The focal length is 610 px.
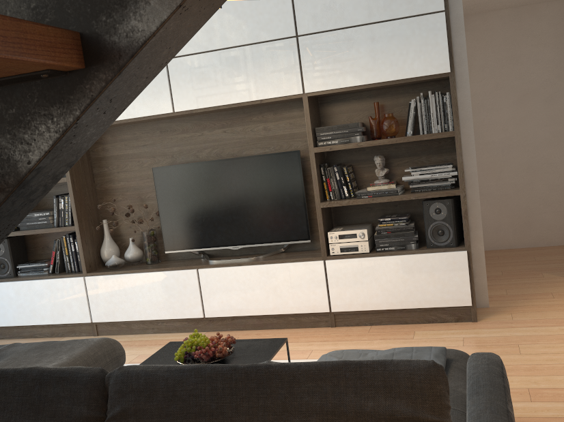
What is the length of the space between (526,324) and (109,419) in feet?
11.1

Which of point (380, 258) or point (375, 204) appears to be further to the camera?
point (375, 204)

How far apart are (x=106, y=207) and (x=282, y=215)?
1.60m

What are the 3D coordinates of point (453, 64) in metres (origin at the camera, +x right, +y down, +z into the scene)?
(1.11, -0.95, 3.90)

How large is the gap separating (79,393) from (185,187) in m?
3.65

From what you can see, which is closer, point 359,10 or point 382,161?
point 359,10

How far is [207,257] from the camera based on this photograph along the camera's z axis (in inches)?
191

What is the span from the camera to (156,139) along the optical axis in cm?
494

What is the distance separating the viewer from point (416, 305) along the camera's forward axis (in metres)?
4.18

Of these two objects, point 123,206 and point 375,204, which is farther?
point 123,206

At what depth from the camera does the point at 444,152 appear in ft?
14.1

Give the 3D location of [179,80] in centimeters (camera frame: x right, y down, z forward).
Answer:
(-75, -95, 445)

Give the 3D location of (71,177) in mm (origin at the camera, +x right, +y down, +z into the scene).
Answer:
(-1667, -265, 4876)

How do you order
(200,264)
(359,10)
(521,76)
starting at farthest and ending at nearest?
1. (521,76)
2. (200,264)
3. (359,10)

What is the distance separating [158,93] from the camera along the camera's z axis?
14.8 ft

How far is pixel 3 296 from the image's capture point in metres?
5.20

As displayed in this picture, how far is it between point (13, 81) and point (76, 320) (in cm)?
447

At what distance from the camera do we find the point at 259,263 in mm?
4496

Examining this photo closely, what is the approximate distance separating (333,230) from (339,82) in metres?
1.05

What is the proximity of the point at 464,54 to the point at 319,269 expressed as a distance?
1.82 metres

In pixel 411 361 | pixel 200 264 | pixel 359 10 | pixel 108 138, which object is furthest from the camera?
pixel 108 138

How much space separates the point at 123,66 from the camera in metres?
0.85

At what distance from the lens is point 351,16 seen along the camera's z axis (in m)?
4.02
